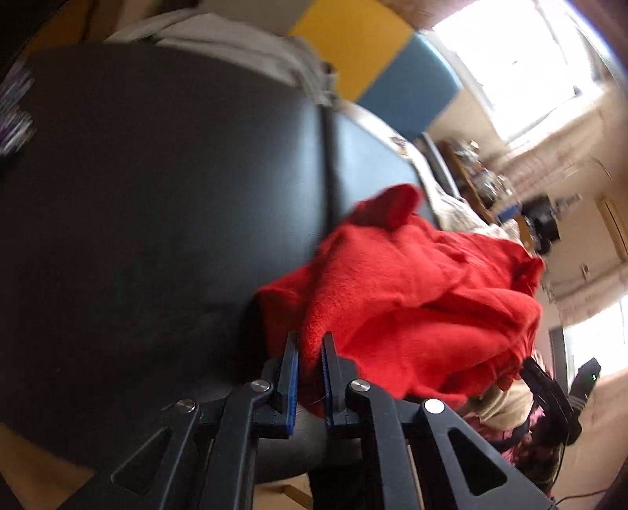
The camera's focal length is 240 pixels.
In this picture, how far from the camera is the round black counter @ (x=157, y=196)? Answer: ~15.9 cm
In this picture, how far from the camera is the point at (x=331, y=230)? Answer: ~25.5 cm
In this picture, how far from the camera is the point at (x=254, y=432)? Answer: ~6.2 cm
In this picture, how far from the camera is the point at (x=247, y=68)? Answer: ~30.8 cm
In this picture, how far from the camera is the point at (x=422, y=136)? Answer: ~93.5 cm
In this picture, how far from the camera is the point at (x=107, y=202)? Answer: ~13.2 cm
